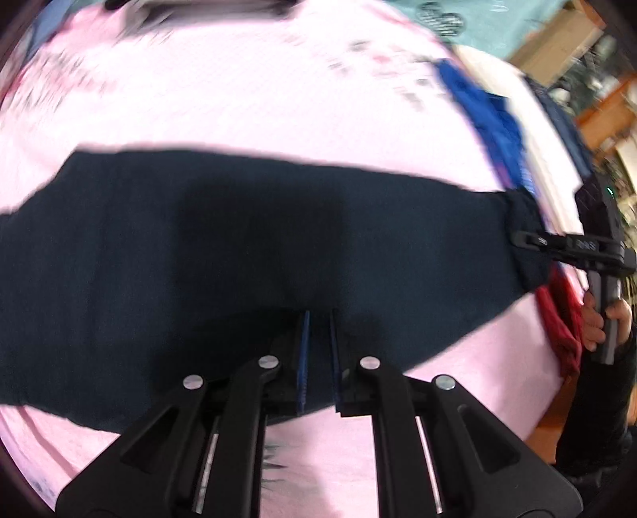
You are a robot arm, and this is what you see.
The estimated depth of the point at [139, 189] from the camera is 0.112 m.
Between the point at [335, 415] and the point at [300, 340], the object deeper in the scene is the point at [335, 415].
Relative to the camera, the point at [419, 161] sits at a depth of 0.217 m.
The depth of the point at [282, 132] is 0.171 m.
